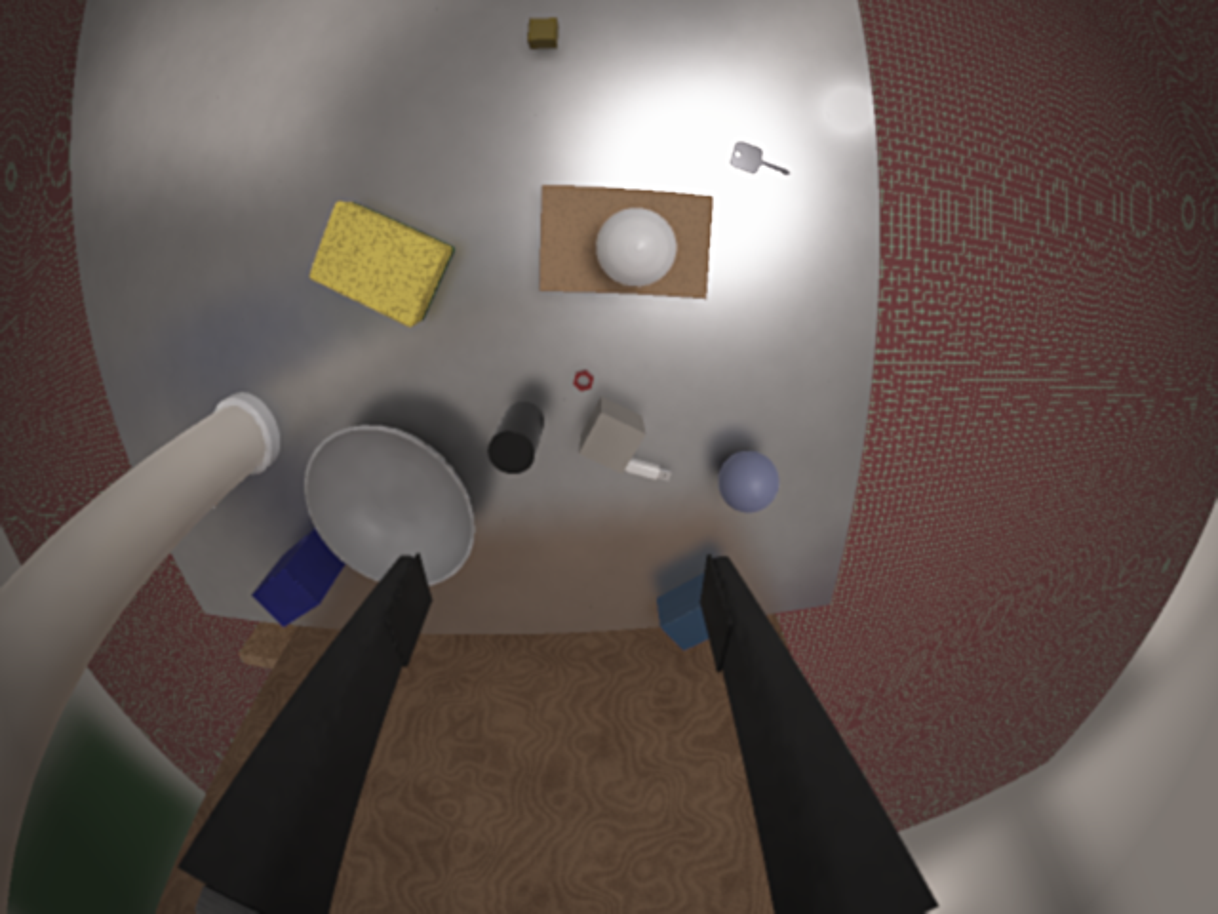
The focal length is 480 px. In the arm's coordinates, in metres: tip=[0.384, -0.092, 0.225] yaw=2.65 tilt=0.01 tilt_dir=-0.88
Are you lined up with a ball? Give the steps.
Ball: at (636, 246)
Going straight down, the gripper lands at: (589, 338)
Gap right in the image ≈ 0.033 m
Gap up in the image ≈ 0.078 m
Image right, in the arm's axes = (cos(yaw), sin(yaw)) = (cos(2.65), sin(2.65)) = (-0.882, 0.472)
Image up, in the arm's axes = (-sin(yaw), cos(yaw)) = (-0.472, -0.882)
Move = gap right × image right + gap up × image up = 0.033 × (-0.882, 0.472) + 0.078 × (-0.472, -0.882) = (-0.066, -0.053) m
Goal = tip + move = (0.384, -0.092) + (-0.066, -0.053) = (0.318, -0.145) m
Distance to move = √((-0.066)² + (-0.053)²) = 0.085 m
Lined up (within 0.02 m)? 0.085 ≥ 0.02, so no
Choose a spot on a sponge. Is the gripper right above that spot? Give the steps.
Sponge: at (381, 261)
Going straight down, the gripper lands at: (589, 338)
Gap right in the image ≈ -0.166 m
Gap up in the image ≈ 0.077 m
Image right, in the arm's axes = (cos(yaw), sin(yaw)) = (cos(2.65), sin(2.65)) = (-0.882, 0.472)
Image up, in the arm's axes = (-sin(yaw), cos(yaw)) = (-0.472, -0.882)
Move = gap right × image right + gap up × image up = -0.166 × (-0.882, 0.472) + 0.077 × (-0.472, -0.882) = (0.110, -0.146) m
Goal = tip + move = (0.384, -0.092) + (0.110, -0.146) = (0.494, -0.238) m
Distance to move = √(0.110² + (-0.146)²) = 0.183 m
Lined up (within 0.02 m)? 0.183 ≥ 0.02, so no
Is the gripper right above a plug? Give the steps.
Plug: at (648, 469)
Going straight down, the gripper lands at: (589, 338)
Gap right in the image ≈ 0.052 m
Gap up in the image ≈ -0.118 m
Image right, in the arm's axes = (cos(yaw), sin(yaw)) = (cos(2.65), sin(2.65)) = (-0.882, 0.472)
Image up, in the arm's axes = (-sin(yaw), cos(yaw)) = (-0.472, -0.882)
Move = gap right × image right + gap up × image up = 0.052 × (-0.882, 0.472) + (-0.118) × (-0.472, -0.882) = (0.010, 0.129) m
Goal = tip + move = (0.384, -0.092) + (0.010, 0.129) = (0.394, 0.037) m
Distance to move = √(0.010² + 0.129²) = 0.129 m
Lined up (within 0.02 m)? 0.129 ≥ 0.02, so no
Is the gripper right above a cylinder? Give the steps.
Cylinder: at (516, 438)
Going straight down, the gripper lands at: (589, 338)
Gap right in the image ≈ -0.055 m
Gap up in the image ≈ -0.062 m
Image right, in the arm's axes = (cos(yaw), sin(yaw)) = (cos(2.65), sin(2.65)) = (-0.882, 0.472)
Image up, in the arm's axes = (-sin(yaw), cos(yaw)) = (-0.472, -0.882)
Move = gap right × image right + gap up × image up = -0.055 × (-0.882, 0.472) + (-0.062) × (-0.472, -0.882) = (0.078, 0.029) m
Goal = tip + move = (0.384, -0.092) + (0.078, 0.029) = (0.462, -0.063) m
Distance to move = √(0.078² + 0.029²) = 0.083 m
Lined up (within 0.02 m)? 0.083 ≥ 0.02, so no
